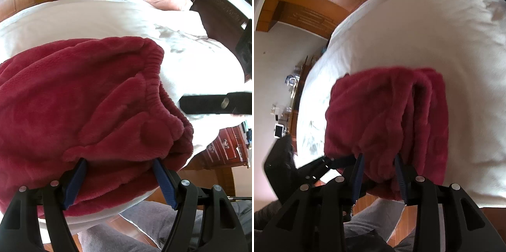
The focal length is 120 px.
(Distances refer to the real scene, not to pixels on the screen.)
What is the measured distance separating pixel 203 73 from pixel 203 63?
0.041 meters

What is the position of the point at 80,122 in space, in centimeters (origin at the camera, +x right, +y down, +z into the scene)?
(-4.6, -0.4, 11.6)

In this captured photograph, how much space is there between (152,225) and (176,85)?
44.3 cm

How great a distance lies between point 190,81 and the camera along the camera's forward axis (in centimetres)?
32.6

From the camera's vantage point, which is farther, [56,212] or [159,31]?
[159,31]

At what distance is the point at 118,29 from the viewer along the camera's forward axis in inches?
11.60

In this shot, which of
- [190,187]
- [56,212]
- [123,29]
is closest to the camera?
[56,212]

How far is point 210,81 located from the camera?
0.338m

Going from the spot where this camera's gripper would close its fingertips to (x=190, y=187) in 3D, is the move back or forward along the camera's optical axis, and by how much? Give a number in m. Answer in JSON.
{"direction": "back", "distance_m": 0.063}

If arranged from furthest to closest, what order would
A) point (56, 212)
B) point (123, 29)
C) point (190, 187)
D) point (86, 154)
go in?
point (123, 29)
point (86, 154)
point (190, 187)
point (56, 212)

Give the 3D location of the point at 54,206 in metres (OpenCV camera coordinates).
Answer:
(-0.039, 0.045, 0.046)

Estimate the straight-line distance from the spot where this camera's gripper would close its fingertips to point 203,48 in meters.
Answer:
0.497

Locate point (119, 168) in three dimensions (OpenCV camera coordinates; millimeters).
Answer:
(-6, 41, 109)

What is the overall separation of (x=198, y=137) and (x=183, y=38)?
375mm

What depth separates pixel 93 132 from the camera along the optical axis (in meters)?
0.111

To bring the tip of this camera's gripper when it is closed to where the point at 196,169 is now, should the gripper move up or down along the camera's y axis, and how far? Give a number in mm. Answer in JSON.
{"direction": "down", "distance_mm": 434}

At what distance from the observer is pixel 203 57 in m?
0.320

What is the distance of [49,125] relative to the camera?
10.3 centimetres

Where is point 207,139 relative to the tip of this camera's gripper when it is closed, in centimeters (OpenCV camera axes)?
(29.6, 0.8, 22.7)

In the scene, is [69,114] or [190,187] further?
[69,114]

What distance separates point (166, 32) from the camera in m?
0.349

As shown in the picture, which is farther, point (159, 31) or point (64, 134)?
point (159, 31)

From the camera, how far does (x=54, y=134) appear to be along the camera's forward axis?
10.5 cm

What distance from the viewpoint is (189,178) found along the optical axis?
103.4 cm

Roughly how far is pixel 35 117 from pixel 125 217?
0.544m

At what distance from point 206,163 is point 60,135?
1267mm

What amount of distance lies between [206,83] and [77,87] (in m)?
0.425
